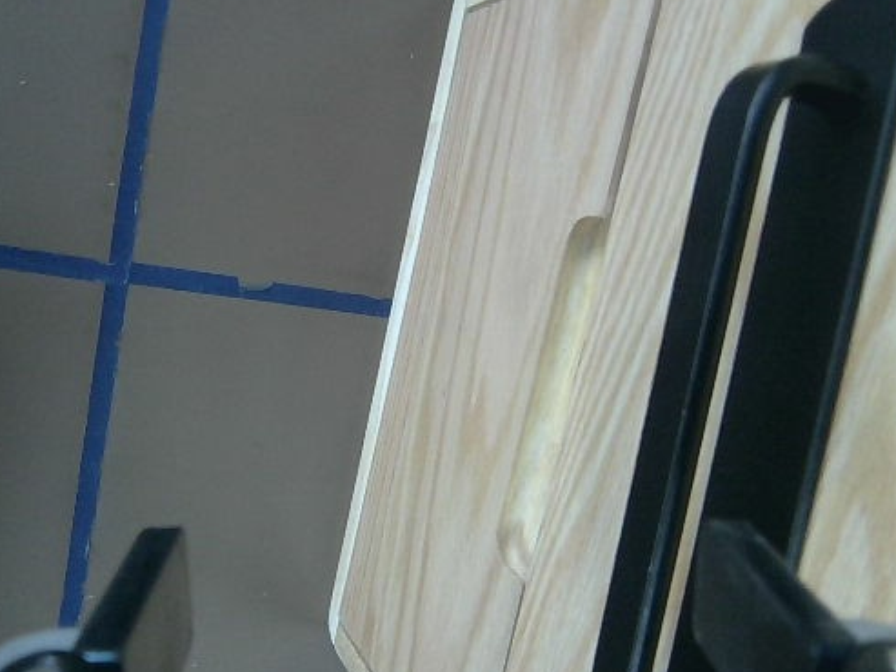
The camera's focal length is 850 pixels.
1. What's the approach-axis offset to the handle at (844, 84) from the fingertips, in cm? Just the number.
4.5
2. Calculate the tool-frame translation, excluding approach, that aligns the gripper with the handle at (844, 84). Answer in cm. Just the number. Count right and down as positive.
8.8, -8.8
